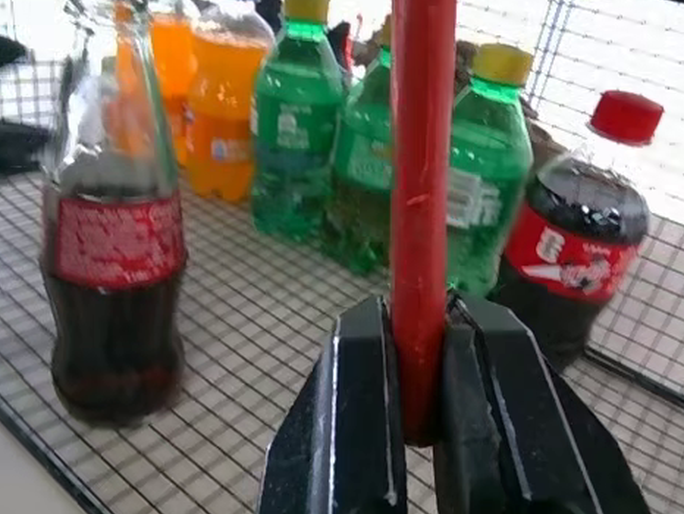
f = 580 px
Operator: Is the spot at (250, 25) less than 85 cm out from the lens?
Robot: yes
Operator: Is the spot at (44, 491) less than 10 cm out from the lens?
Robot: no
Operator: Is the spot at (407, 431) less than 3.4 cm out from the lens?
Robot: no
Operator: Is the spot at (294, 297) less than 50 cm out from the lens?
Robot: yes
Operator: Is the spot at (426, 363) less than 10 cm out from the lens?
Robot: yes
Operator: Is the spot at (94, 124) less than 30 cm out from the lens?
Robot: yes
